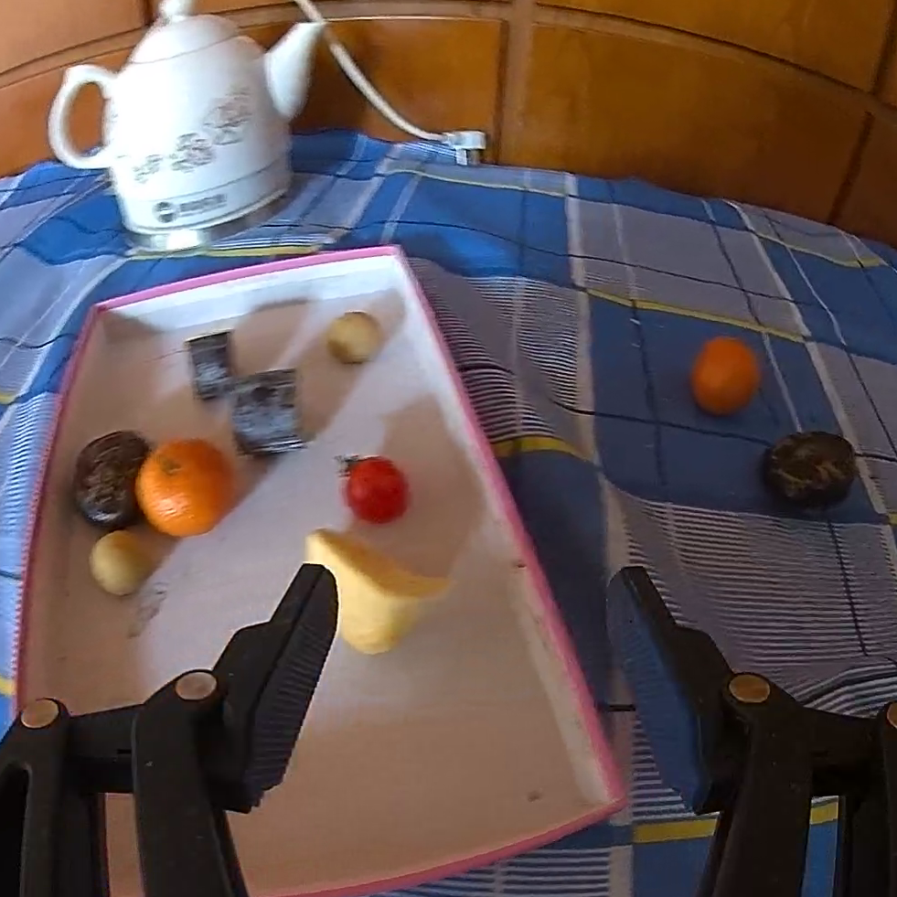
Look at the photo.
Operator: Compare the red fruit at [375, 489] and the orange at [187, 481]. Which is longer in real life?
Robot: orange
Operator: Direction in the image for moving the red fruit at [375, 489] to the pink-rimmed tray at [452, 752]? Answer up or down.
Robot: down
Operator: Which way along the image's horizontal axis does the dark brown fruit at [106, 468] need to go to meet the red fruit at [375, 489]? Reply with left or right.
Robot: right
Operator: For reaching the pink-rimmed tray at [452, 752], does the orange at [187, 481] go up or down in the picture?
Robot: down
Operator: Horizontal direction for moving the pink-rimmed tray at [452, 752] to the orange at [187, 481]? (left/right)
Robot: left
